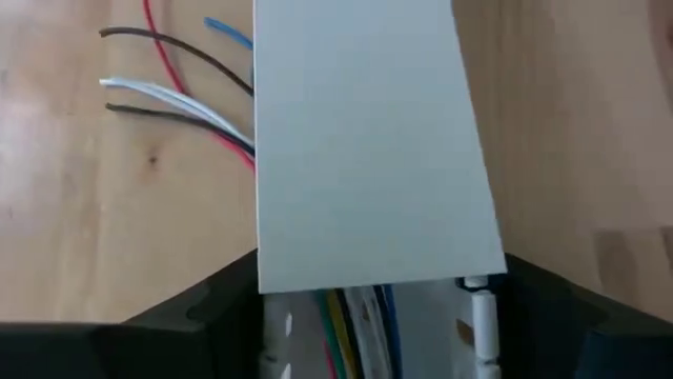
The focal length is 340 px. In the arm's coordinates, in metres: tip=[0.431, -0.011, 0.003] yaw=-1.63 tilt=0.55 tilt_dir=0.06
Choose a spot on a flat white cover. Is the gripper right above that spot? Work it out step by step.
Flat white cover: pixel (362, 147)
Spot straight below the gripper: (370, 251)
Error right in the image ≈ -0.001 m
Error up in the image ≈ 0.024 m
Image right, in the arm's axes = (cos(yaw), sin(yaw)) = (cos(-1.63), sin(-1.63)) = (-0.059, -0.998)
Image up, in the arm's axes = (-sin(yaw), cos(yaw)) = (0.998, -0.059)
Move = error right · image right + error up · image up = -0.001 · (-0.059, -0.998) + 0.024 · (0.998, -0.059) = (0.024, 0.000) m
New position = tip + move = (0.431, -0.011) + (0.024, 0.000) = (0.455, -0.011) m
Length of the move = √(0.024² + 0.000²) = 0.024 m
Lined up (within 0.02 m)? 0.024 ≥ 0.02, so no
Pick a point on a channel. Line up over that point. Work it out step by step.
Channel: pixel (352, 326)
Spot straight below the gripper: (370, 251)
Error right in the image ≈ -0.006 m
Error up in the image ≈ -0.022 m
Image right, in the arm's axes = (cos(yaw), sin(yaw)) = (cos(-1.63), sin(-1.63)) = (-0.059, -0.998)
Image up, in the arm's axes = (-sin(yaw), cos(yaw)) = (0.998, -0.059)
Move = error right · image right + error up · image up = -0.006 · (-0.059, -0.998) + (-0.022) · (0.998, -0.059) = (-0.022, 0.007) m
New position = tip + move = (0.431, -0.011) + (-0.022, 0.007) = (0.409, -0.004) m
Length of the move = √((-0.022)² + 0.007²) = 0.023 m
Lined up already (within 0.02 m)? 0.023 ≥ 0.02, so no
